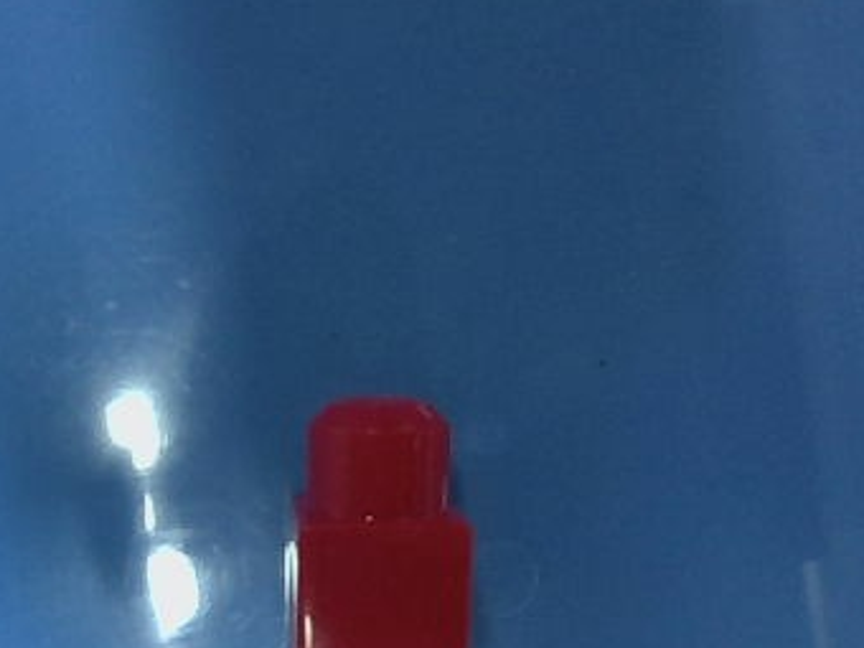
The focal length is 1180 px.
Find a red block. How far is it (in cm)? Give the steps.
Location: (384, 552)
Endpoints: (298, 562), (471, 562)
Span in the image = 471 - 298 = 173 px
Physical span ≈ 3.1 cm
Depth = focal length * physical span / span in the image = 1180 * 3.1 / 173 = 21.1 cm
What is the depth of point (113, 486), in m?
0.236
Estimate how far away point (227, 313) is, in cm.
23.1
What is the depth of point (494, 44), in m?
0.223
